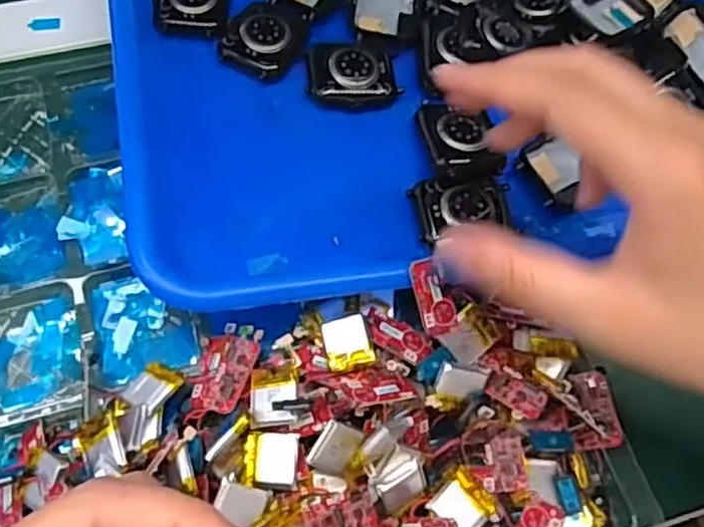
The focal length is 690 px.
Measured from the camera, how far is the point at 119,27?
0.975 ft

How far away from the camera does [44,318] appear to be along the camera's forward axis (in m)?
0.290

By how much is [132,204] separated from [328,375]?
103mm

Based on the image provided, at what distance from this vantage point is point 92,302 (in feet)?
0.967

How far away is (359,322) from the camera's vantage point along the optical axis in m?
0.282

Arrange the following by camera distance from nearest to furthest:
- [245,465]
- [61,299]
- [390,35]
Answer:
1. [245,465]
2. [61,299]
3. [390,35]

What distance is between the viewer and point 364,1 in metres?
0.354

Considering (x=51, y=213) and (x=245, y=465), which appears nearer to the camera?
(x=245, y=465)

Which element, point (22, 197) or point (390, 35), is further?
point (390, 35)

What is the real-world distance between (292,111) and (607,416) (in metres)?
0.187

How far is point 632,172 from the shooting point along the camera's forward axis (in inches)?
8.26

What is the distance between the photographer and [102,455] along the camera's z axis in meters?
0.245

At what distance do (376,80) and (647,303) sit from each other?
16.4 cm

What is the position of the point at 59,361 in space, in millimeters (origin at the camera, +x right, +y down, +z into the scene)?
(-123, 41, 287)

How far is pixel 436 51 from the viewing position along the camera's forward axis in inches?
13.17

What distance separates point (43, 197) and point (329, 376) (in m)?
0.155

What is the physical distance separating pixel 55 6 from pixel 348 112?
173 mm

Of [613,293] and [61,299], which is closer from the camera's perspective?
[613,293]

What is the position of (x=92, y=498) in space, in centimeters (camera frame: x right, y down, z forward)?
(-5.9, 5.3, 15.9)

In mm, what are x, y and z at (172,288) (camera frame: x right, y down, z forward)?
(-67, 9, 254)

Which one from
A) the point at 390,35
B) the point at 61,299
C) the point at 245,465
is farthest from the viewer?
the point at 390,35

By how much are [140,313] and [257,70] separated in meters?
0.126

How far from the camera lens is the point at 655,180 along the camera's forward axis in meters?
0.207
